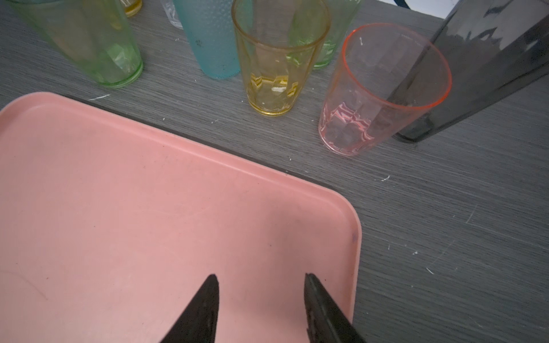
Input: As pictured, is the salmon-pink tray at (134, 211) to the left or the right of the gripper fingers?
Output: left
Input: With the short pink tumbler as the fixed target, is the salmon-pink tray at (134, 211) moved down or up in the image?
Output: up
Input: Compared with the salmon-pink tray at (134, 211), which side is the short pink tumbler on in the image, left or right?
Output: right
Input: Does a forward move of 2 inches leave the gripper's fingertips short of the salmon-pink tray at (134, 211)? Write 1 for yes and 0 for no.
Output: 1
